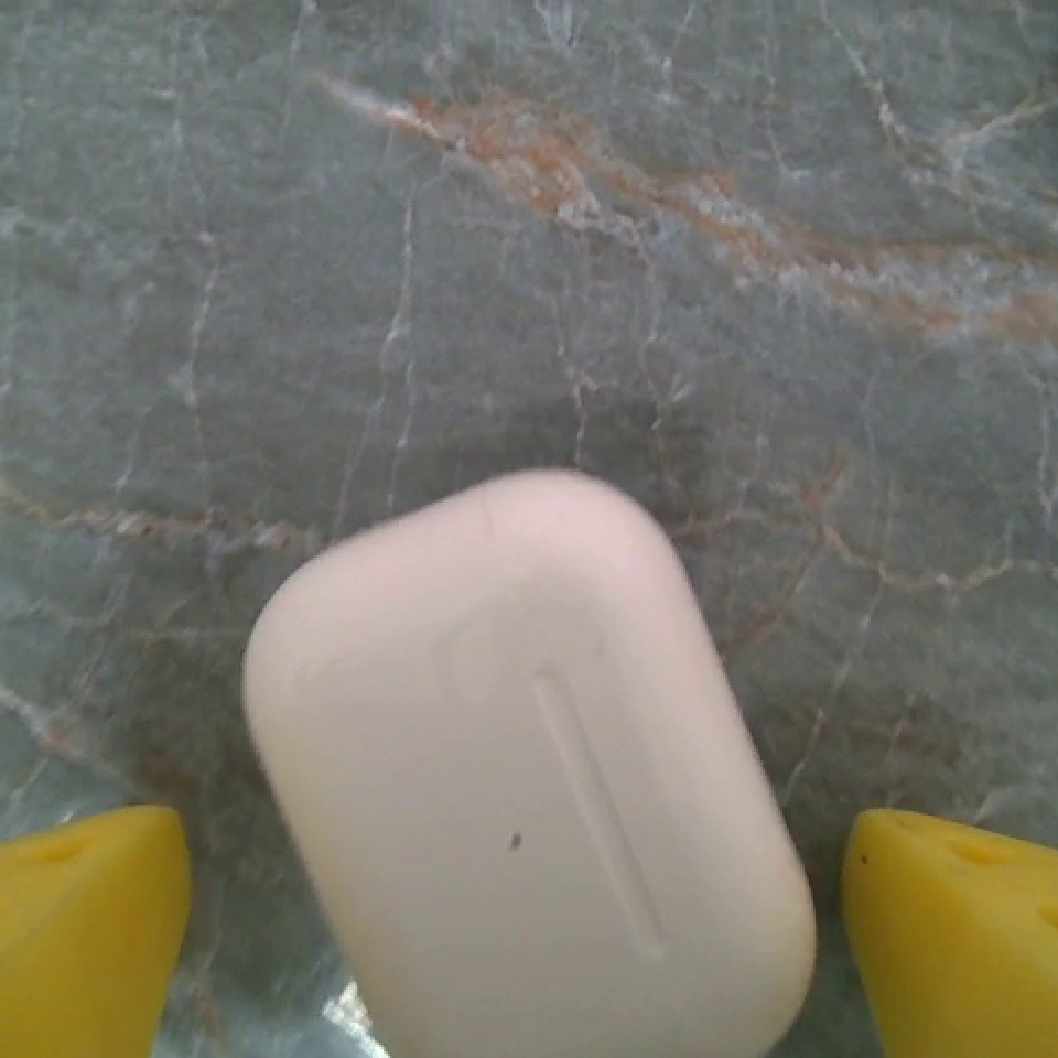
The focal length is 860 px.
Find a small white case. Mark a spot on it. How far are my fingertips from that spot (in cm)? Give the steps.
Where the fingertips would meet: pixel (517, 845), depth ≈ 9.3 cm
Small white case: pixel (501, 739), depth ≈ 7.5 cm
Ahead = object depth - fingertip depth = 7.5 - 9.3 = -1.8 cm
Right of the fingertips ≈ -0.1 cm
Down from the fingertips ≈ -1.6 cm
Straight-line distance = √(ahead² + right² + down²) = √((-1.8)² + (-0.1)² + (-1.6)²) = 2.4 cm
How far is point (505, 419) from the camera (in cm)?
9.4
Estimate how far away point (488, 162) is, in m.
0.094
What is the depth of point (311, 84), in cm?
9.4
